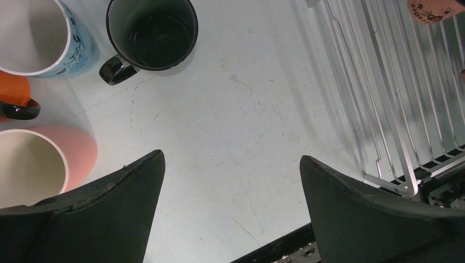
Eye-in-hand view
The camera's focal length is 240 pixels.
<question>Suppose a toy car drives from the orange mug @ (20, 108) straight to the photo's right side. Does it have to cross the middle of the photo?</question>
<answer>yes</answer>
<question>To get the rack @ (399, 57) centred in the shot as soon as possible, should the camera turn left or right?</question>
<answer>right</answer>
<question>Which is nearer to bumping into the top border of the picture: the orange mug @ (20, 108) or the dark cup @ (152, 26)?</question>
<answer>the dark cup</answer>
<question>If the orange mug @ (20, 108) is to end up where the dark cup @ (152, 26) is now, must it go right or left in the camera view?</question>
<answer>right</answer>
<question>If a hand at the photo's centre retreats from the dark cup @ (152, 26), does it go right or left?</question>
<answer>right</answer>
